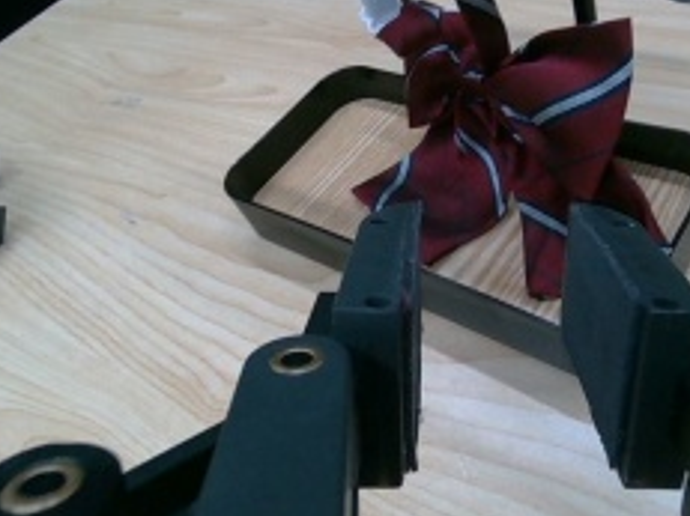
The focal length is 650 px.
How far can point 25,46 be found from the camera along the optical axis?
1.912ft

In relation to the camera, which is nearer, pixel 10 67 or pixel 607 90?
pixel 607 90

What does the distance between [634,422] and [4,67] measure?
0.61 m

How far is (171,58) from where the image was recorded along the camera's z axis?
1.576 ft

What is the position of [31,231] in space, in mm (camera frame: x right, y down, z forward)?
(-175, -16, 396)

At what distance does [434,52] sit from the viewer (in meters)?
0.24

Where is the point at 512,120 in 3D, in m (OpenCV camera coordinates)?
(0.059, -0.048, 0.221)

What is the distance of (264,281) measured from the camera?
0.30 m

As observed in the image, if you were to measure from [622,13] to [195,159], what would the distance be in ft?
0.83

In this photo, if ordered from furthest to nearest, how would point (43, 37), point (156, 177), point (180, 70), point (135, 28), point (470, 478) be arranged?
point (43, 37), point (135, 28), point (180, 70), point (156, 177), point (470, 478)

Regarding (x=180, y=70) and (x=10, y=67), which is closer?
(x=180, y=70)

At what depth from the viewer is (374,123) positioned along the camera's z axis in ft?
1.08

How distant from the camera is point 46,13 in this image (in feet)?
2.03

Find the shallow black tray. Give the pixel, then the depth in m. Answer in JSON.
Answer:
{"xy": [303, 147], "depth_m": 0.338}

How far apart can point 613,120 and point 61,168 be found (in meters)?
0.35

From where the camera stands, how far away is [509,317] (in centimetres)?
21.3

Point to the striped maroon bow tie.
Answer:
[512,138]

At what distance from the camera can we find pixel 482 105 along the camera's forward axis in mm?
242

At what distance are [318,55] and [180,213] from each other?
13.8cm
